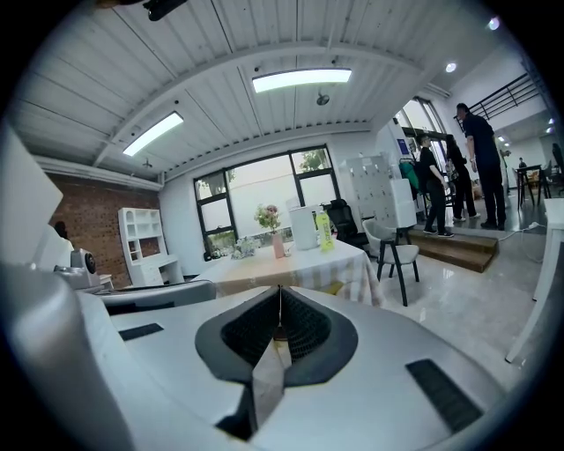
Of the spot at [323, 112] and the spot at [393, 151], which lies nearer to the camera?
=> the spot at [323, 112]
The spot at [403, 251] is how far from the camera?
=> roughly 1.00 m
Quick one: depth of the spot at [285, 224]?
=> roughly 3.04 m
Can you tell me which is farther away, the spot at [404, 238] or the spot at [172, 212]?
=> the spot at [172, 212]
Range to the spot at [179, 256]?
=> roughly 2.83 m
Please compute the straight-line distance between the spot at [285, 224] and the spot at [403, 251].
=> roughly 2.32 m
